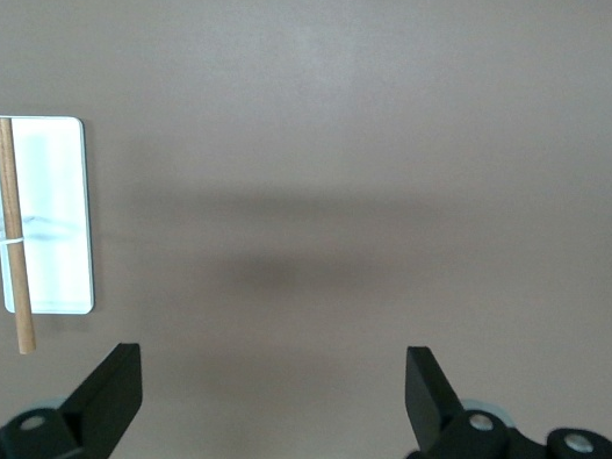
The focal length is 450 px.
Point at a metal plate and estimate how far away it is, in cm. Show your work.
Location: (49, 142)
Endpoints: (35, 116), (47, 313)
Span in the image = sqrt((47 - 35)**2 + (313 - 116)**2) = 197 px
Physical span ~ 23.8 cm
Distance = focal length * physical span / span in the image = 450 * 23.8 / 197 = 54.4 cm
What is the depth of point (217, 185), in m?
0.529
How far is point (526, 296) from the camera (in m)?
0.549
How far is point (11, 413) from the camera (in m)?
0.580
